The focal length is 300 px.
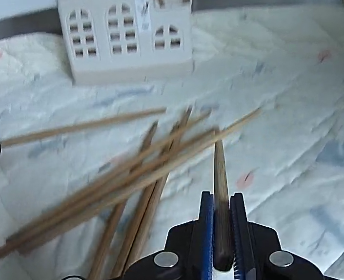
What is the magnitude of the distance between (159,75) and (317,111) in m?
0.226

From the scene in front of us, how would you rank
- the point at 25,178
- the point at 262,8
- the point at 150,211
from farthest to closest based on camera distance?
1. the point at 262,8
2. the point at 25,178
3. the point at 150,211

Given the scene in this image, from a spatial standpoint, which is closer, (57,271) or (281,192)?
(57,271)

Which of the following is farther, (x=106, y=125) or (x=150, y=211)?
(x=106, y=125)

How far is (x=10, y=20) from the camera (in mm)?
501

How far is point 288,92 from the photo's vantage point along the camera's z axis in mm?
362

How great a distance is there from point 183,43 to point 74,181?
243mm

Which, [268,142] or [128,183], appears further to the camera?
[268,142]

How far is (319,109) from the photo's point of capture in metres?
0.322

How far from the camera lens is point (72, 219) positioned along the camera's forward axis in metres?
0.236

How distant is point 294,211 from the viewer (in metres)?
0.213

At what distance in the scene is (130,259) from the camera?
196mm

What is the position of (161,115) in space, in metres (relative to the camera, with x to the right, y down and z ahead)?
(-0.012, -0.028, 0.351)

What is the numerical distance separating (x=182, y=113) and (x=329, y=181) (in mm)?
182

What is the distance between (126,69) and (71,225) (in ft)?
0.852

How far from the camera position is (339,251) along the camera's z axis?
0.176 metres

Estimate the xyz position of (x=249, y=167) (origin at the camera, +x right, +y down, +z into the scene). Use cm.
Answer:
(6.9, 2.5, 26.2)

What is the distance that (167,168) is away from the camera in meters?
0.270

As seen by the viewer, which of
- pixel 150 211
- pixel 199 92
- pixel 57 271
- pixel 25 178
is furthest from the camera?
pixel 199 92

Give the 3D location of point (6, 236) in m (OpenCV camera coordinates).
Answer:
(-0.148, 0.084, 0.226)

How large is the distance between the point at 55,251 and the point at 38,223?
0.036 metres

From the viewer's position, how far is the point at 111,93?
0.413 metres

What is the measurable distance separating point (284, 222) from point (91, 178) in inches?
6.93
